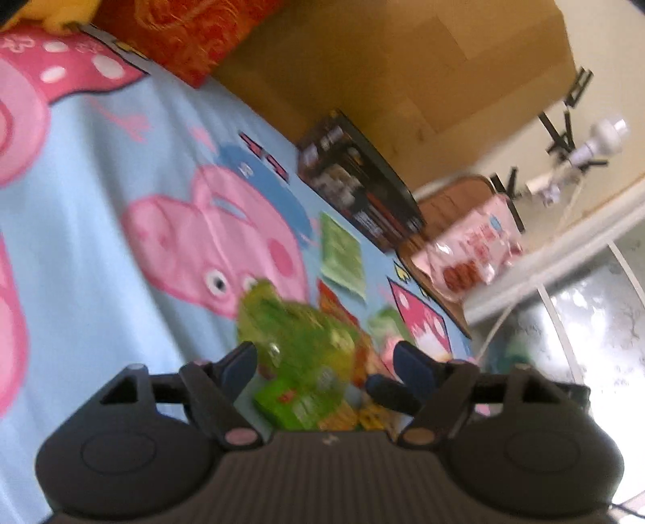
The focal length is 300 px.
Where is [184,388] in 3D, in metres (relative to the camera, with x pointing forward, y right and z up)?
(0.079, -0.044, -0.034)

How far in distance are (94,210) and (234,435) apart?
0.444 feet

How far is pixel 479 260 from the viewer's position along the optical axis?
1.771 ft

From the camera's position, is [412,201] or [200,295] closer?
[200,295]

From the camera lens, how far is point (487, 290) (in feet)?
2.538

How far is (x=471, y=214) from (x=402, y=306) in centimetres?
26.9

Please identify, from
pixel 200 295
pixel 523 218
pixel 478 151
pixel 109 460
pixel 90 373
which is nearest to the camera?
pixel 109 460

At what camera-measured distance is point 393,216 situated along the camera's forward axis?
40.8 cm

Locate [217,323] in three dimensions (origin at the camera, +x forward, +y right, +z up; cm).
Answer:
(16.1, -6.4, -2.7)

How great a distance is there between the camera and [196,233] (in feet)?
0.587

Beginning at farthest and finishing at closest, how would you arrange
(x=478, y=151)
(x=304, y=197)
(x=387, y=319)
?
(x=478, y=151)
(x=304, y=197)
(x=387, y=319)

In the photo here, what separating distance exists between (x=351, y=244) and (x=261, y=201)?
10.9 cm

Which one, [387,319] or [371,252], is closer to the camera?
[387,319]

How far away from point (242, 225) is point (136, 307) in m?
0.116

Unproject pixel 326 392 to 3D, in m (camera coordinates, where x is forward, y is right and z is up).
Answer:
(0.177, -0.002, -0.072)

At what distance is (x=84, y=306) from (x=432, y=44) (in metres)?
0.484

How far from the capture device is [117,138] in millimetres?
148

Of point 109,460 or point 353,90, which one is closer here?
point 109,460

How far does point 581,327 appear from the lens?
1.835 ft

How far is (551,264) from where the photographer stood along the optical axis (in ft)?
2.189

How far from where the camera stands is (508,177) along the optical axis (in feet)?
1.694

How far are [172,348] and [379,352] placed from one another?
19.3 centimetres

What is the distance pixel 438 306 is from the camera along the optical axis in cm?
55.2
